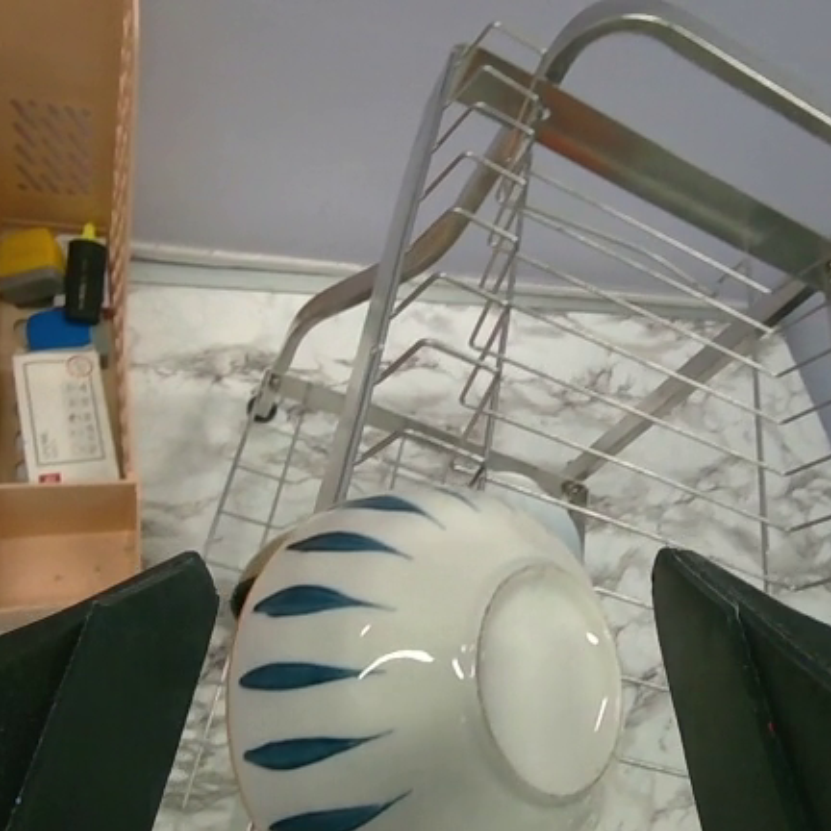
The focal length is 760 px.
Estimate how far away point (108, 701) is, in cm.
10.4
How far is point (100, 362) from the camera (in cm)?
55.9
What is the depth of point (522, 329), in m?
0.793
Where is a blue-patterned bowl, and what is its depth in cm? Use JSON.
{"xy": [426, 714], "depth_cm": 15.3}
